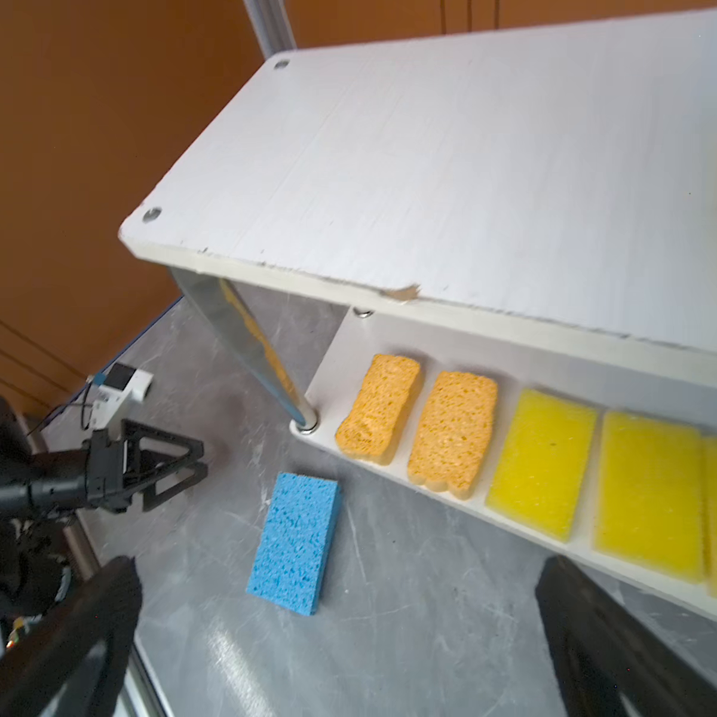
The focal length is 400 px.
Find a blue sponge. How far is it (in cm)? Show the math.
Position in the image: (307, 499)
Edge pixels: (262, 533), (328, 550)
Span in pixels = √((328 − 262)² + (550 − 533)²) = 68 px
Real span ≈ 7.7 cm
Depth = focal length × real span ÷ span in pixels = 400 × 7.7 ÷ 68 = 45.3 cm
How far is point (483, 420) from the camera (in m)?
0.379
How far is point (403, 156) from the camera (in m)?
0.206
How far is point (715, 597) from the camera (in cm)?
29.4
